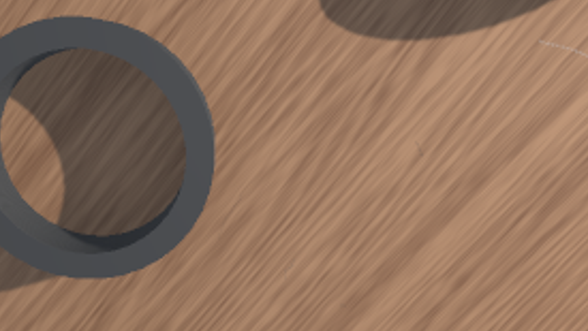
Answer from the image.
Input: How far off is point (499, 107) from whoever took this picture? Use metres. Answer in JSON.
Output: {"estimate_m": 0.26}
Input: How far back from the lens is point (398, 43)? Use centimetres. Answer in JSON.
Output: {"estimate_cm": 26}
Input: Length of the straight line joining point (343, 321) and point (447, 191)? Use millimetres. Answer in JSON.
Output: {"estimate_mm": 72}
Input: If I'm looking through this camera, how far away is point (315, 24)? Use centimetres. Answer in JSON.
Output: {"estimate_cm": 25}
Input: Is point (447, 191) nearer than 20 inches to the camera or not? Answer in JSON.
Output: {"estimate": true}
